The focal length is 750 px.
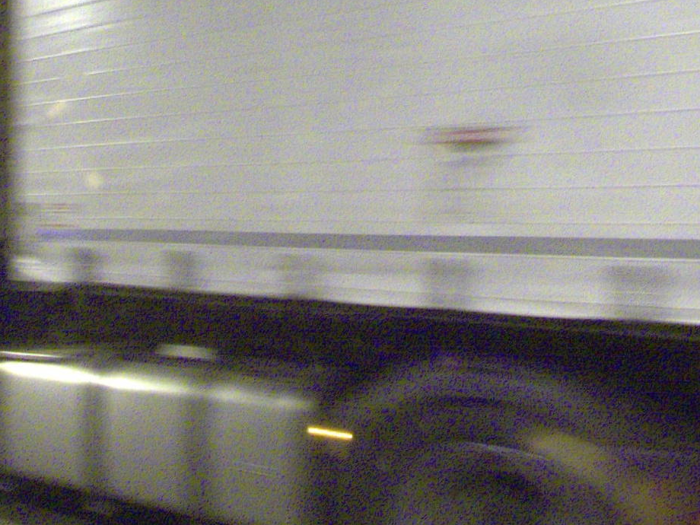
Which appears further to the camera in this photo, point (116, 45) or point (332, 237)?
point (116, 45)

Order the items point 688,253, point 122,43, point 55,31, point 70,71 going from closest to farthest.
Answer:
1. point 688,253
2. point 55,31
3. point 70,71
4. point 122,43

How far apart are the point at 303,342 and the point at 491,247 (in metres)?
2.40

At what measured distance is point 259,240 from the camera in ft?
8.66

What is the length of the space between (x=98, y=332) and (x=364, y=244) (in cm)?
148

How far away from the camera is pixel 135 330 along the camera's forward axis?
3905 millimetres

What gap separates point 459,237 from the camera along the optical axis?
2.34 m

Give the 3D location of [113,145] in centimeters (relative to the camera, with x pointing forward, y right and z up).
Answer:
(393, -129, 61)

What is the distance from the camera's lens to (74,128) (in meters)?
3.66

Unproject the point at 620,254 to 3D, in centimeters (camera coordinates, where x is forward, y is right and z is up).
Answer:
(213, 72, 2)

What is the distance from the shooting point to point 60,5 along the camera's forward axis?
3.10 meters

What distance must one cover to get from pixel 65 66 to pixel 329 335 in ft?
6.49

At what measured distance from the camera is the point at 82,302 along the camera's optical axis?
128 inches

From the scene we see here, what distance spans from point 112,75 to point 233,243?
1.74 m

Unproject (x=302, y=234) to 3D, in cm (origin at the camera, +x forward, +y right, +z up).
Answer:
(254, -17, 9)

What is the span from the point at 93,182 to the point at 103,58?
2.16 ft

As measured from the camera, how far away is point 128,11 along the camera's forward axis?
3.59 meters

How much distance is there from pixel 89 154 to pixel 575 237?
8.35 feet

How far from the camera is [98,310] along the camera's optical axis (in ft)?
10.7

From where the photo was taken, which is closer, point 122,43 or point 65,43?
point 65,43

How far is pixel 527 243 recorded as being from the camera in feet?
7.39

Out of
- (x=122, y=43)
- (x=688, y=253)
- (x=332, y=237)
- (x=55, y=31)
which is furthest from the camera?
(x=122, y=43)

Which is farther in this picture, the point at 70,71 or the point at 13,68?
the point at 70,71
